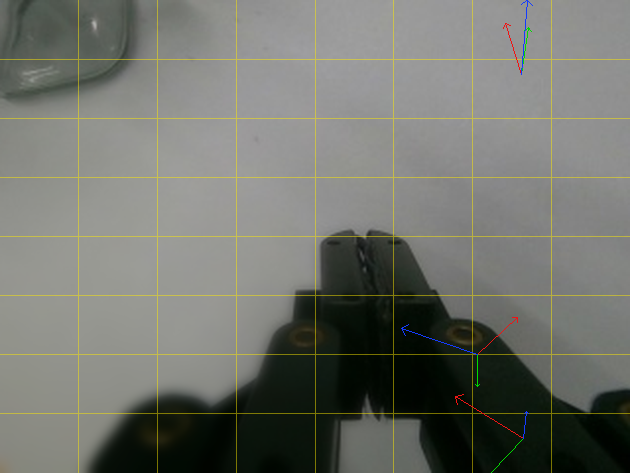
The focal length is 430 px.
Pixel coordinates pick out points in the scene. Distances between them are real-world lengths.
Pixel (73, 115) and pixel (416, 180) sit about one hundred fifty-two millimetres from each other.
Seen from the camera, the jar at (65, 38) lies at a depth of two hundred four millimetres.
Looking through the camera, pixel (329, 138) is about one hundred seventy millimetres away.
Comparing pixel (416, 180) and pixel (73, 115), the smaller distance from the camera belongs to pixel (416, 180).
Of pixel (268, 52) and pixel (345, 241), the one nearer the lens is pixel (345, 241).
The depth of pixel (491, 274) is one hundred forty-six millimetres.
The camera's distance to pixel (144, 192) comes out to one hundred seventy-five millimetres.
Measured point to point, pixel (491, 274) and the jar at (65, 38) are two hundred seventeen millimetres apart.
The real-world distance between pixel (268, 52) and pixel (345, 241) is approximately one hundred twenty-three millimetres.
